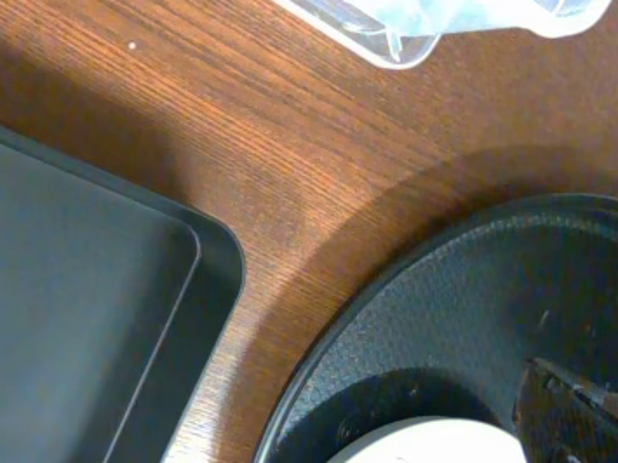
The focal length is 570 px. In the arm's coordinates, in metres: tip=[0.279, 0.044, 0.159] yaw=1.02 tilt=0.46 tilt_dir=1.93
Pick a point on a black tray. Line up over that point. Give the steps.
Black tray: pixel (564, 279)
Where the gripper would land: (136, 229)
Offset right in the image: about 0.252 m
Offset up in the image: about -0.040 m
Image right, in the arm's axes = (cos(yaw), sin(yaw)) = (cos(1.02), sin(1.02)) = (0.523, 0.852)
Image up, in the arm's axes = (-sin(yaw), cos(yaw)) = (-0.852, 0.523)
Move = offset right * image right + offset up * image up = 0.252 * (0.523, 0.852) + (-0.040) * (-0.852, 0.523) = (0.166, 0.194) m
New position = tip + move = (0.279, 0.044) + (0.166, 0.194) = (0.445, 0.238) m
Length of the move = sqrt(0.166^2 + 0.194^2) = 0.255 m
Lined up before moving (within 0.02 m)? 0.255 >= 0.02, so no
